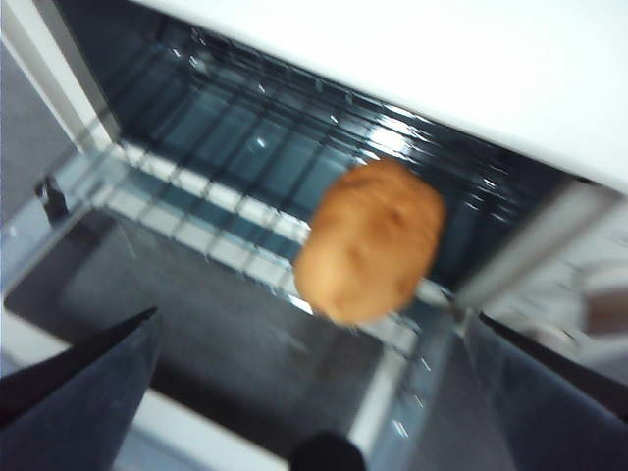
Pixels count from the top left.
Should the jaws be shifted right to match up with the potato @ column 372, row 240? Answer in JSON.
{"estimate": true}
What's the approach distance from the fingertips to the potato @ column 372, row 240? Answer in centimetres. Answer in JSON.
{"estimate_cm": 6.5}
